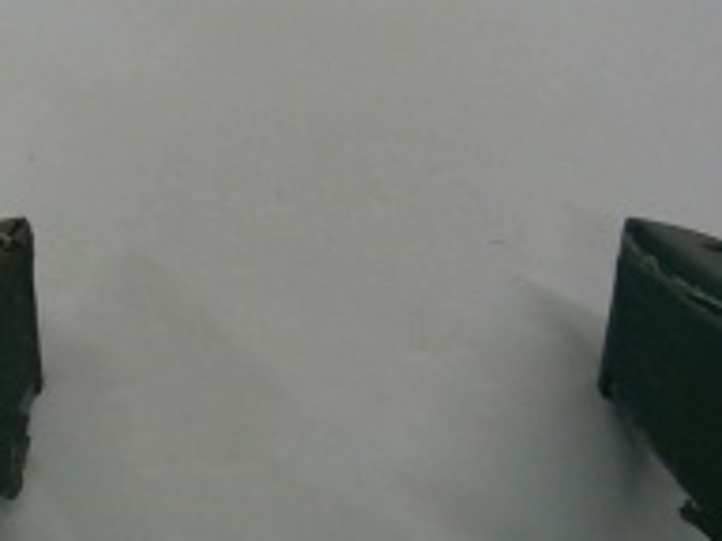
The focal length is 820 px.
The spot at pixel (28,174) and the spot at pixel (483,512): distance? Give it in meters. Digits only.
0.080
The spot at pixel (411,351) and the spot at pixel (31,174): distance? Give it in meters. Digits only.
0.062
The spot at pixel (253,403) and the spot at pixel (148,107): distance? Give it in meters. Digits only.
0.051
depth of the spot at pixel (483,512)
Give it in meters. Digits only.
0.107
